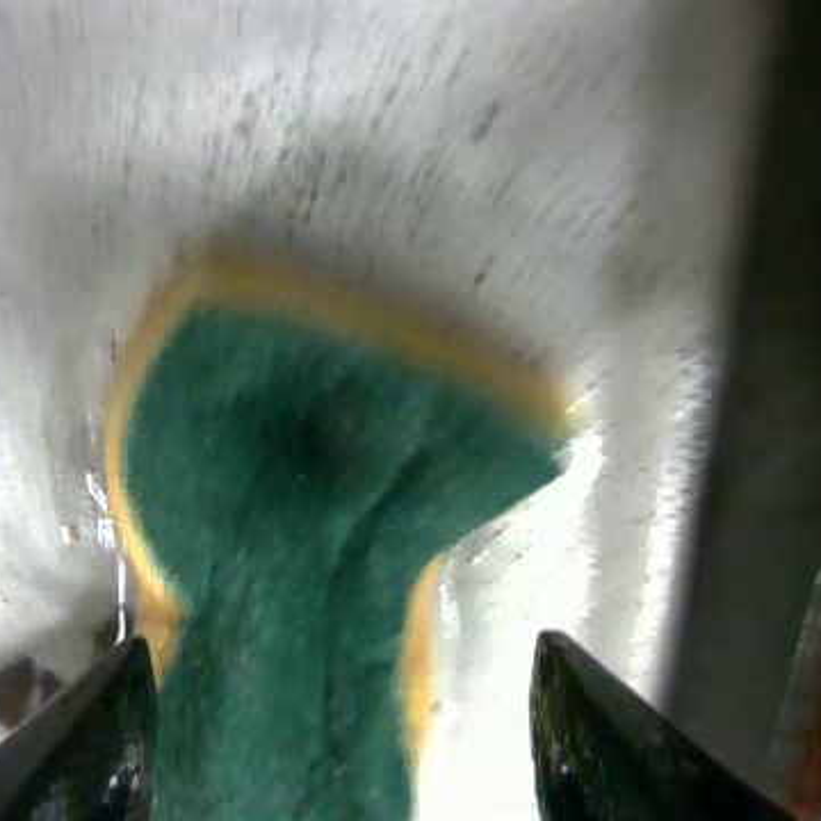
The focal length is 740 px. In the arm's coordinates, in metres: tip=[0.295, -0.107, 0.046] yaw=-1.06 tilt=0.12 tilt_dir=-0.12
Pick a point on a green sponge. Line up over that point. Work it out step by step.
Green sponge: at (329, 436)
Spot straight below the gripper: (332, 548)
Offset right in the image ~ -0.001 m
Offset up in the image ~ 0.017 m
Image right, in the arm's axes = (cos(yaw), sin(yaw)) = (cos(-1.06), sin(-1.06)) = (0.489, -0.872)
Image up, in the arm's axes = (-sin(yaw), cos(yaw)) = (0.872, 0.489)
Move = offset right * image right + offset up * image up = -0.001 * (0.489, -0.872) + 0.017 * (0.872, 0.489) = (0.014, 0.009) m
Target = tip + move = (0.295, -0.107) + (0.014, 0.009) = (0.309, -0.098) m
Distance to move = sqrt(0.014**2 + 0.009**2) = 0.017 m
Lined up before the move (within 0.02 m)? 0.017 < 0.02, so yes
